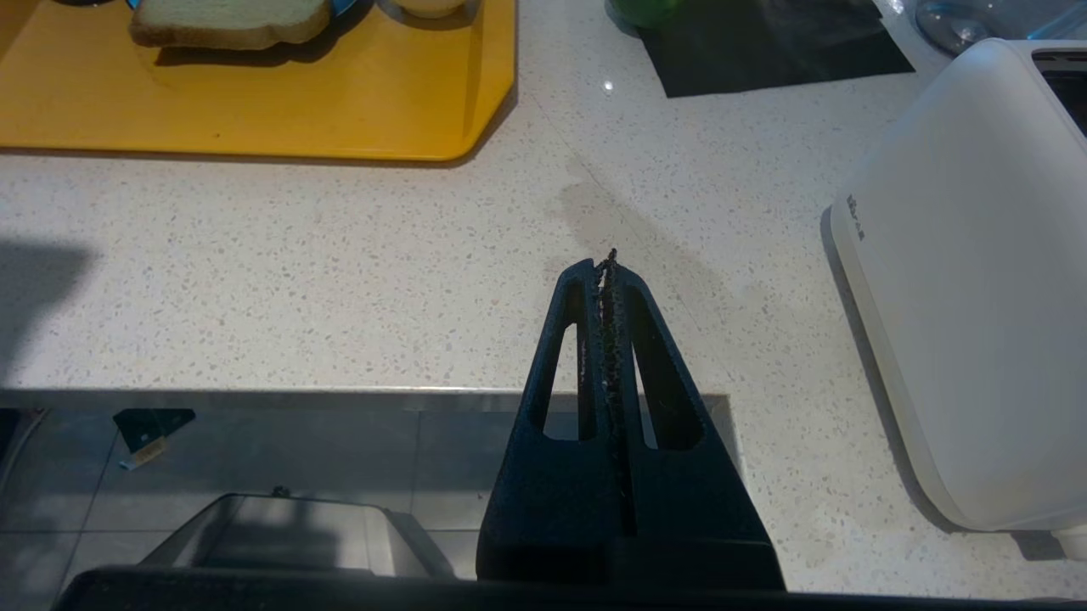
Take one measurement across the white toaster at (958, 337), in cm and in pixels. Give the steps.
Physical size: about 24.6 cm
Opposite edges: (958, 55), (958, 524)
Size in pixels = 524 - 55 = 469 px
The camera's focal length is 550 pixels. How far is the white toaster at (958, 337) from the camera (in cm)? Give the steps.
Depth = focal length * physical size / size in pixels = 550 * 24.6 / 469 = 28.8 cm
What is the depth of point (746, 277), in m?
0.385
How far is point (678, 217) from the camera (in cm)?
40.5
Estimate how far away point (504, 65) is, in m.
0.424
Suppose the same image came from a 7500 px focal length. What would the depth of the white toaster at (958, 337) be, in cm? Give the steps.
Depth = focal length * physical size / size in pixels = 7500 * 24.6 / 469 = 393.4 cm
